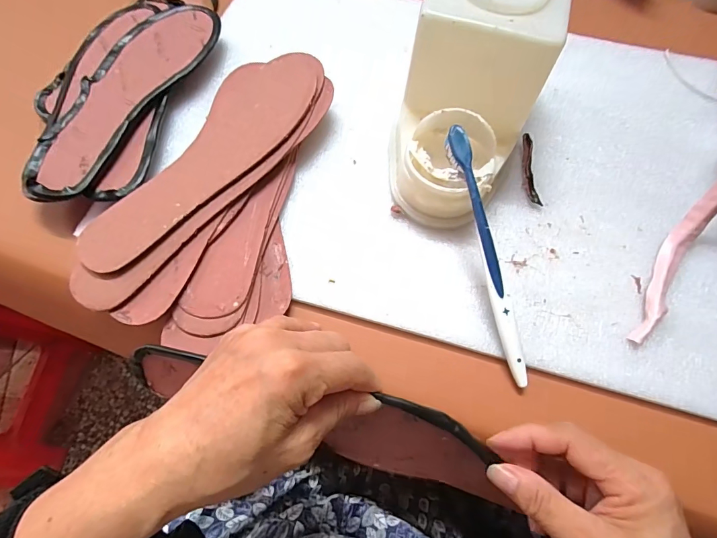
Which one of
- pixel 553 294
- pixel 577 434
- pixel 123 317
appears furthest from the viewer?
pixel 553 294

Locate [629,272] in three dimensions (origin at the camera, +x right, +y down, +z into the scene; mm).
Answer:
(210, 3, 313)

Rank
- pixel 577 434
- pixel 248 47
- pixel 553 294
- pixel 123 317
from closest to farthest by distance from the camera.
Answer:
pixel 577 434 < pixel 123 317 < pixel 553 294 < pixel 248 47

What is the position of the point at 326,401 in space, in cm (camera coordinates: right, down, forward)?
(-1.6, 6.7, 20.5)

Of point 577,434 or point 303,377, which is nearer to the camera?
point 303,377

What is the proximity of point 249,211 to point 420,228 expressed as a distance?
0.135m

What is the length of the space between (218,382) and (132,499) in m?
0.055

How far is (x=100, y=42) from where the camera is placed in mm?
386

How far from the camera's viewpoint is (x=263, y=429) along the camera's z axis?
0.171 metres

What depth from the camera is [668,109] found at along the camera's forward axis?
38.4 centimetres

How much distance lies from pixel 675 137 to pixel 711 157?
0.113 ft

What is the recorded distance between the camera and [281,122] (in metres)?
0.326

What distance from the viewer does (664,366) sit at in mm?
284

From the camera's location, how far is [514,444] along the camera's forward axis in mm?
229

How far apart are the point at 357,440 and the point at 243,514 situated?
0.144 m

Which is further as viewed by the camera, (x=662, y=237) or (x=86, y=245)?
(x=662, y=237)

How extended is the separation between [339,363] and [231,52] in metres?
0.350

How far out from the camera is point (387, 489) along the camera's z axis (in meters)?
0.440

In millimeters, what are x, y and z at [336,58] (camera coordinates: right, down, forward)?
(-23, -218, 417)

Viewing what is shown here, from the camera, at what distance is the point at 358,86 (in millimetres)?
393

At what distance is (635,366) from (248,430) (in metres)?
0.266

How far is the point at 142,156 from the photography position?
32.4cm
